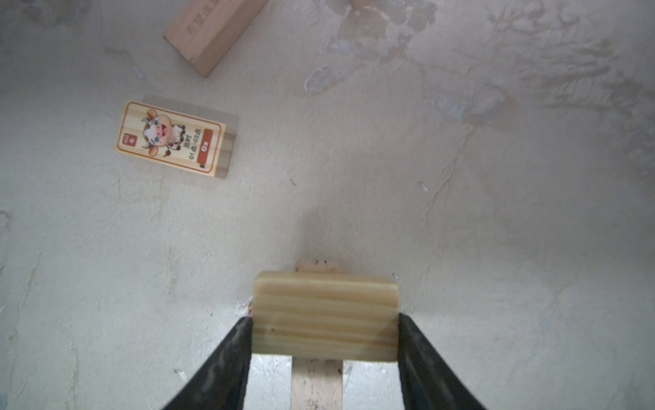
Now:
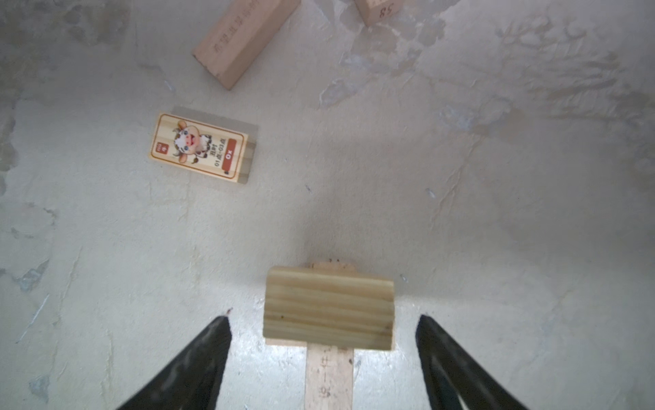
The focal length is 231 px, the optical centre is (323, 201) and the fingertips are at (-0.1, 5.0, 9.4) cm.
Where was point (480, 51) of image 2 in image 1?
[472, 36]
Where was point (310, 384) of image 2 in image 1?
[297, 397]
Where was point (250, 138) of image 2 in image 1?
[228, 128]
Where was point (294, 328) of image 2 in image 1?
[286, 341]
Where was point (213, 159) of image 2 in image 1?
[187, 152]
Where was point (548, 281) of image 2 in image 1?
[544, 276]
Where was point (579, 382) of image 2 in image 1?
[576, 379]
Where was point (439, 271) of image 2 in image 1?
[433, 268]
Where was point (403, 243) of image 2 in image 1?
[394, 239]
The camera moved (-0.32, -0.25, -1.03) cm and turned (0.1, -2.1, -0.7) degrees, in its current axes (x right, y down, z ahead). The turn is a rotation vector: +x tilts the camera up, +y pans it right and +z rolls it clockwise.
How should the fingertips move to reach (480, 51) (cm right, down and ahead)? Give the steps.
Same point in image 1: (472, 36)
Lens distortion: small, but non-square pixels can throw off triangulation
Depth by eye ≈ 14.8 cm
Right of the camera ≈ 10.0 cm
Down from the camera ≈ -9.1 cm
Offset = (right, down, depth) − fingertips = (10.0, -9.1, 14.8) − (-0.1, 5.0, 9.4) = (10.1, -14.1, 5.4) cm
Between the fingers? no
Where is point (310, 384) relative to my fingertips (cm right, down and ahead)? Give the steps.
Same point in image 1: (297, 397)
Lens distortion: small
Corrected for the turn = (297, 397) rotated by (-0.1, 2.1, 0.7) degrees = (303, 397)
Shift in y = 397 − 384 = 13 px
Pixels from centre = 397 − 201 = 196 px
Depth = (focal length × move down − pixels from centre × move ahead) ÷ shift = (231 × (-0.25) − 196 × (-1.03)) ÷ 13 = (-57.75 − (-201.88)) ÷ 13 = 144.13 ÷ 13 = 11.1 cm
Right of the camera ≈ -0.6 cm
Down from the camera ≈ 8.2 cm
Offset = (right, down, depth) − fingertips = (-0.6, 8.2, 11.1) − (-0.1, 5.0, 9.4) = (-0.5, 3.2, 1.7) cm
Between the fingers? no
